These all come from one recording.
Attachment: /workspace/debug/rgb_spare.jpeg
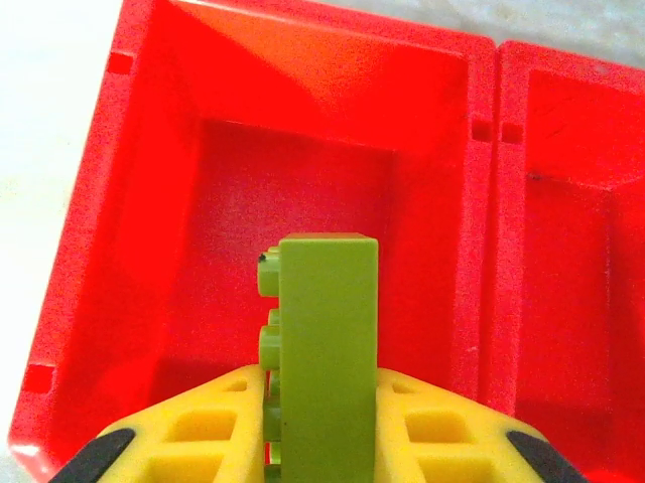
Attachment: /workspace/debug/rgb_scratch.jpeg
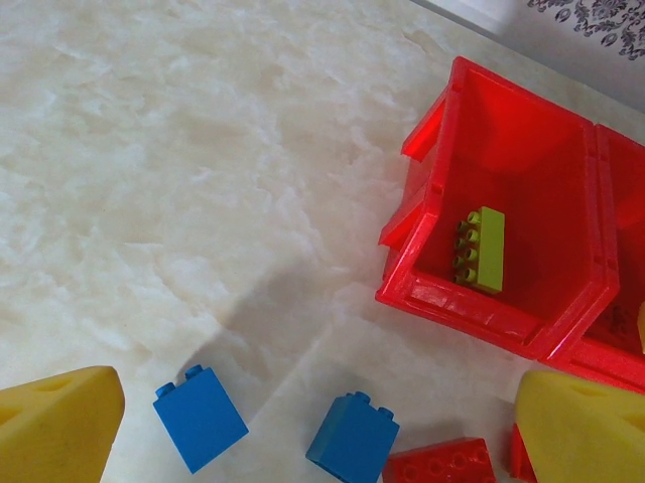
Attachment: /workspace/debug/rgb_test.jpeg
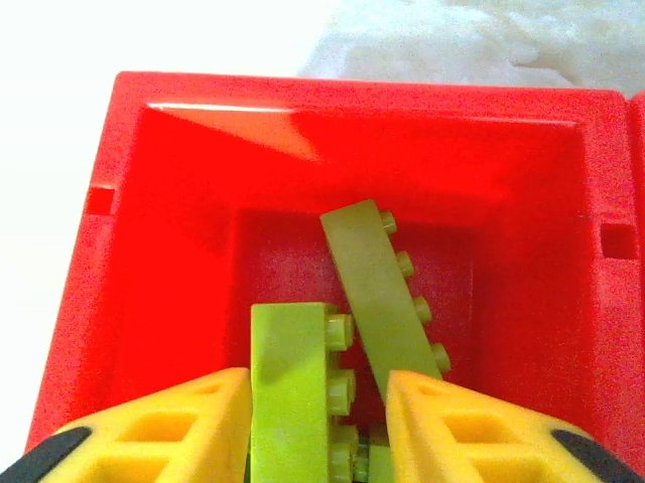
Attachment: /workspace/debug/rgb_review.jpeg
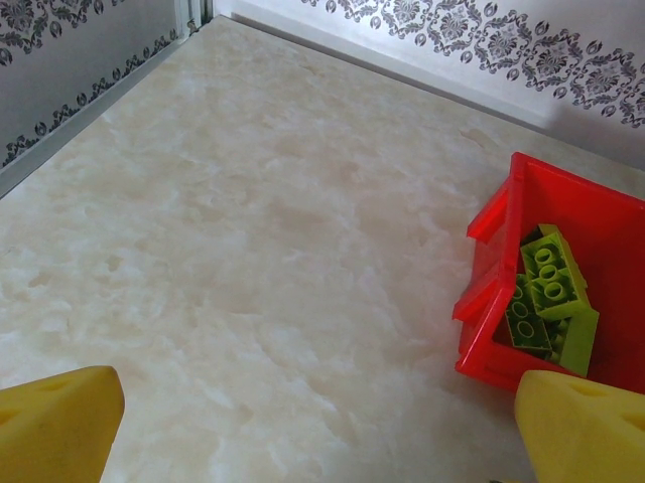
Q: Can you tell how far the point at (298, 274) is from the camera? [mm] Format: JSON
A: {"result_mm": 317}
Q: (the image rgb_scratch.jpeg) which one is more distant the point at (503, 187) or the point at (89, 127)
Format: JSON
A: {"result": "point at (503, 187)"}
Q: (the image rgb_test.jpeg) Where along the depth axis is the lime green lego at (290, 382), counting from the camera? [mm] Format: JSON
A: {"result_mm": 98}
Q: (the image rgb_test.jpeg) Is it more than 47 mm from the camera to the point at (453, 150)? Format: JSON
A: {"result": true}
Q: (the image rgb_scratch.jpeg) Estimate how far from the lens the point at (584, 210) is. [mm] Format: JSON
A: {"result_mm": 261}
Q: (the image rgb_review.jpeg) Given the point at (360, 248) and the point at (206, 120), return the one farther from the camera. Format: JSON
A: {"result": "point at (206, 120)"}
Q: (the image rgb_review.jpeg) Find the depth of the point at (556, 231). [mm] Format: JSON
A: {"result_mm": 317}
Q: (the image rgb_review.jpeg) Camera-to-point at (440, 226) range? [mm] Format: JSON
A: {"result_mm": 372}
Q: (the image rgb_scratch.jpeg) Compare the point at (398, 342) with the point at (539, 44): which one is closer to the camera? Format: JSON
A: {"result": "point at (398, 342)"}
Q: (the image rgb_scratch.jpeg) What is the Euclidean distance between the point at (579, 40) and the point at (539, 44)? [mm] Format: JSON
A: {"result_mm": 40}
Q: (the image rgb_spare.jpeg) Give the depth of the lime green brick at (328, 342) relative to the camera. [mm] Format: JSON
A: {"result_mm": 75}
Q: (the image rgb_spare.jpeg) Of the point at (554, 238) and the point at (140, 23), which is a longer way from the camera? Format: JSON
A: {"result": "point at (554, 238)"}
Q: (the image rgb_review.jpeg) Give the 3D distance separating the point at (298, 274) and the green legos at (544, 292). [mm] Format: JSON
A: {"result_mm": 189}
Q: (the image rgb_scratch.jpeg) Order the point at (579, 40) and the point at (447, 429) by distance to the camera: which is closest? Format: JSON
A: {"result": "point at (447, 429)"}
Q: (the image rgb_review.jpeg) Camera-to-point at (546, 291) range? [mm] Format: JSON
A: {"result_mm": 301}
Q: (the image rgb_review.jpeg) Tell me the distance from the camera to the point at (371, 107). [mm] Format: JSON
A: {"result_mm": 460}
